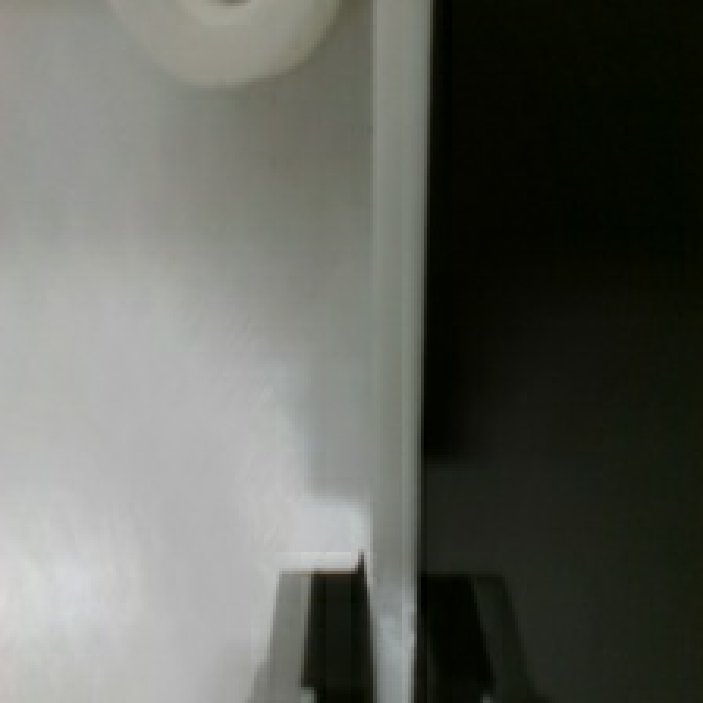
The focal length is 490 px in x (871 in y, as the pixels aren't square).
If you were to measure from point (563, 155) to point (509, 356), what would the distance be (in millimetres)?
23

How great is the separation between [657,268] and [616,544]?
1.31 inches

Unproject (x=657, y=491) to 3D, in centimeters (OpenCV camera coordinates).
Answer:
(6.1, 1.7, 10.1)

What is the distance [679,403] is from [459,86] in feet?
0.182

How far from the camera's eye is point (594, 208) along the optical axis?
0.093 meters

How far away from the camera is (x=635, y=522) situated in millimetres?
103

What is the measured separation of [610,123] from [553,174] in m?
0.011

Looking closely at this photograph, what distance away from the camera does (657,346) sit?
0.314 feet

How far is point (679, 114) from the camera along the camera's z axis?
8.8 centimetres

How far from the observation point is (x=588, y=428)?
0.100m

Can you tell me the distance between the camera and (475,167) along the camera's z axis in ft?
0.308

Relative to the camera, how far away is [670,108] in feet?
0.288

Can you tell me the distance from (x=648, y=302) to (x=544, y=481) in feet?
0.090

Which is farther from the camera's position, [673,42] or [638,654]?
[638,654]

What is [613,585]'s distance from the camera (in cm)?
10.5

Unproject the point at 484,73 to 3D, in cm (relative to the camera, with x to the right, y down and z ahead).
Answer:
(2.3, -2.8, 9.1)

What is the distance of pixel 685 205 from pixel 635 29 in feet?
0.067

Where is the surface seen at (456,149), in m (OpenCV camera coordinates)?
(0.019, -0.021, 0.094)

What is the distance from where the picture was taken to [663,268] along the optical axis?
0.093 meters
